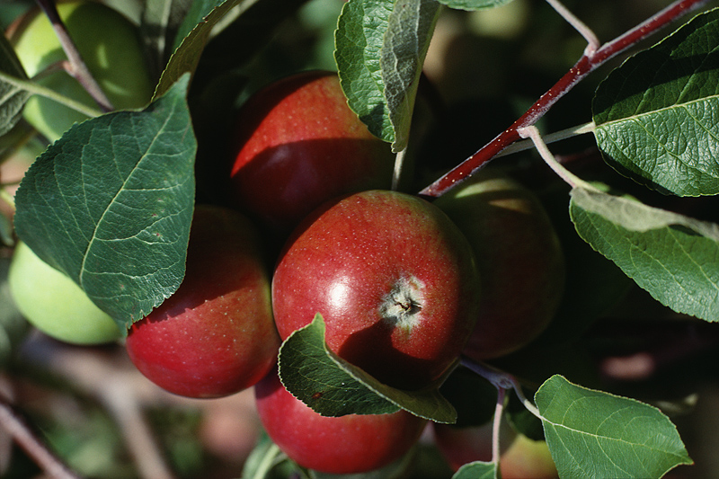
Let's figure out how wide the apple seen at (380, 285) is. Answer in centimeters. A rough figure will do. 7
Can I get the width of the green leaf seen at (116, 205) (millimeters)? 57
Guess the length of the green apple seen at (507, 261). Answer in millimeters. 70
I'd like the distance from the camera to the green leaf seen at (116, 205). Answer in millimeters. 263
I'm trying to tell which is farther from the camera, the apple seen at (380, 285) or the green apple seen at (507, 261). green apple
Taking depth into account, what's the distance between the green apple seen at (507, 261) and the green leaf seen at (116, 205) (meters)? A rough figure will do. 0.15
